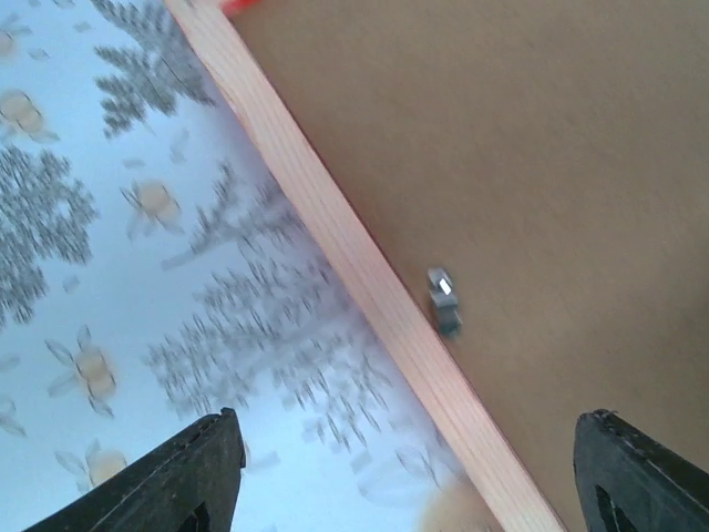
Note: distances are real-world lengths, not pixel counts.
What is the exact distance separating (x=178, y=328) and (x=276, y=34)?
10.7cm

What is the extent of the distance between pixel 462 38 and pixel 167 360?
0.15 m

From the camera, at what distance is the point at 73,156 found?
0.587 feet

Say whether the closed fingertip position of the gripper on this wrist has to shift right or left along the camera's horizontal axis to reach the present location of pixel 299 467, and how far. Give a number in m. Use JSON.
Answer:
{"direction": "left", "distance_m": 0.029}

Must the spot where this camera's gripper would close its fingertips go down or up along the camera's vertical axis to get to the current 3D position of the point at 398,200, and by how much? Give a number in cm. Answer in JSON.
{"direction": "up", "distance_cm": 5.6}

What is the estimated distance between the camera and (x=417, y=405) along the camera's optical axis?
166mm

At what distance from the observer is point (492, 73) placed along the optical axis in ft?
0.53

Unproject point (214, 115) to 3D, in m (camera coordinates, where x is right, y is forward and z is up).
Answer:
(-0.050, 0.178, 0.054)

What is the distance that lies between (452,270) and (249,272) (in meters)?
0.07

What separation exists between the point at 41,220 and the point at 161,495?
0.14m

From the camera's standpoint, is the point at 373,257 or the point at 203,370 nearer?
the point at 373,257

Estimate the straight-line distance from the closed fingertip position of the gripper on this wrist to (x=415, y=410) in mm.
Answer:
74

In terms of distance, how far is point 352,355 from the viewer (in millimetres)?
169

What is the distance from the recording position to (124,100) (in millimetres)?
180

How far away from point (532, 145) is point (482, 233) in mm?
35

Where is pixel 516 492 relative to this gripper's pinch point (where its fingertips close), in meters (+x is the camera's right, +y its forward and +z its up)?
(0.039, 0.048, -0.035)

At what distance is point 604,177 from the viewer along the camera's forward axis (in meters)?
0.16

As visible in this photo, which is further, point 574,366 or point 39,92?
point 39,92

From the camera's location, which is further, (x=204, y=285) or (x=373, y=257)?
(x=204, y=285)

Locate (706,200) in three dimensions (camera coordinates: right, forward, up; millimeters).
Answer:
(124, 157, 23)

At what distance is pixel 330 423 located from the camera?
167 millimetres

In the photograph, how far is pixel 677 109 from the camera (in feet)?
0.53

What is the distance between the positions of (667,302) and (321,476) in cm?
13.3

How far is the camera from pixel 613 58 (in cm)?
16.1

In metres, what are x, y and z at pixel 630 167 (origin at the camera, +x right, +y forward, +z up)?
(0.096, 0.158, 0.034)
